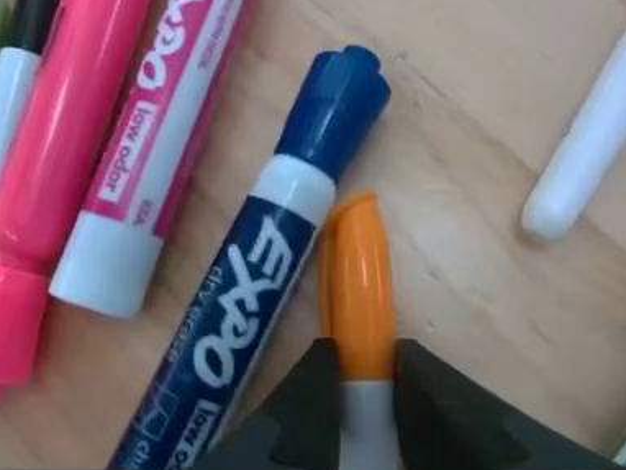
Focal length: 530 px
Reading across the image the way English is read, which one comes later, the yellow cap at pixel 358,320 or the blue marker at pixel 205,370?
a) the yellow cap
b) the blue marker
a
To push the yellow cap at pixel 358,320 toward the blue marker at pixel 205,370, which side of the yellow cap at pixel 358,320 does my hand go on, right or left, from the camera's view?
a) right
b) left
a
